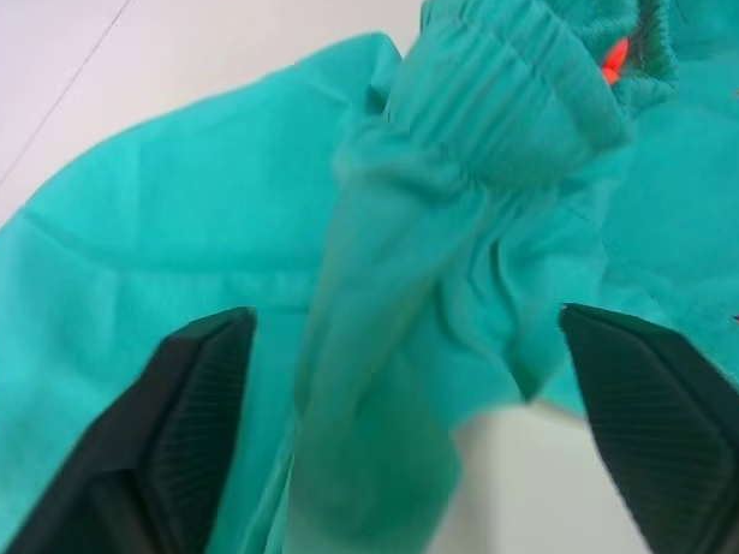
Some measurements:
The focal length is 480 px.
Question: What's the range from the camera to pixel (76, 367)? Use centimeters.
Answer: Approx. 13.1 cm

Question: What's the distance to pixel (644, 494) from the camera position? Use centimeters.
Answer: Approx. 7.4 cm

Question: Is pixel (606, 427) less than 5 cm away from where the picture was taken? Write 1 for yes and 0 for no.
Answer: 0

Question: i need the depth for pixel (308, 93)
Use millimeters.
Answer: Approx. 160 mm

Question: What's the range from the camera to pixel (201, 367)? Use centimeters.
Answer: Approx. 7.3 cm

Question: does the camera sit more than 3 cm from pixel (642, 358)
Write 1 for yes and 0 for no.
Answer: 1

